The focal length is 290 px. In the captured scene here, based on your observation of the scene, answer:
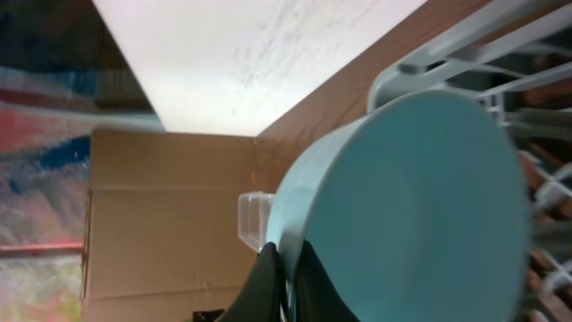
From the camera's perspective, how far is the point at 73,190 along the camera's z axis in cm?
102.1

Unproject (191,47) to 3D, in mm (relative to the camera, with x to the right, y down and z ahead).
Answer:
(-139, -170, 438)

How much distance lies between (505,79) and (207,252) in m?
1.111

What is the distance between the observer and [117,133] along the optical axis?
3.520ft

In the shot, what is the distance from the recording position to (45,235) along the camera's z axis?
3.246 ft

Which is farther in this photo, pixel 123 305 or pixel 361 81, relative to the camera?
pixel 123 305

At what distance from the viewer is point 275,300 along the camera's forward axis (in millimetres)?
64

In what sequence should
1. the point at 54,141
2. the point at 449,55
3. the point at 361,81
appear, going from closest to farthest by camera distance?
the point at 449,55 < the point at 361,81 < the point at 54,141

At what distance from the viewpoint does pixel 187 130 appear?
1103 millimetres

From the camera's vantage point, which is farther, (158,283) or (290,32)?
(158,283)

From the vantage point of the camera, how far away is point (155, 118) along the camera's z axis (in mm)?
1113

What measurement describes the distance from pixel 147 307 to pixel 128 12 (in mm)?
1045

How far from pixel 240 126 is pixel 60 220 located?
0.712 metres

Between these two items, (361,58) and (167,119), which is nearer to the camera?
(361,58)

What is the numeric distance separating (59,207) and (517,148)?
1256 mm

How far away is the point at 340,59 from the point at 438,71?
282mm

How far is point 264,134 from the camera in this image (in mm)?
1031

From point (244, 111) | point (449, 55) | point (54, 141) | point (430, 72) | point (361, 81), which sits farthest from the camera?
point (54, 141)

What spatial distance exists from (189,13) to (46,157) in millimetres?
988

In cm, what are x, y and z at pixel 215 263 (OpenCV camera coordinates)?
(-26.4, 40.5, 113.2)

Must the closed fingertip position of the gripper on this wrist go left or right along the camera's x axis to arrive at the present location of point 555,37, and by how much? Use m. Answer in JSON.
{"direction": "right", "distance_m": 0.143}

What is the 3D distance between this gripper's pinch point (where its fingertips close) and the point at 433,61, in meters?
0.163

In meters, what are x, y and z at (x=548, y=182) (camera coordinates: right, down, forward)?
(0.172, 0.015, 0.186)

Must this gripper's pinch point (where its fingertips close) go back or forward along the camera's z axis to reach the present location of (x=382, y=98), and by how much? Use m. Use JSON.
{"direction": "forward", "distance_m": 0.132}

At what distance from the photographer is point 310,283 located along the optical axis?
67 millimetres

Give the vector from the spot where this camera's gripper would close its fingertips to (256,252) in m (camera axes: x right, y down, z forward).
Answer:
(-0.111, 0.343, 1.085)

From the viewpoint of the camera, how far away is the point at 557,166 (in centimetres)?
18.2
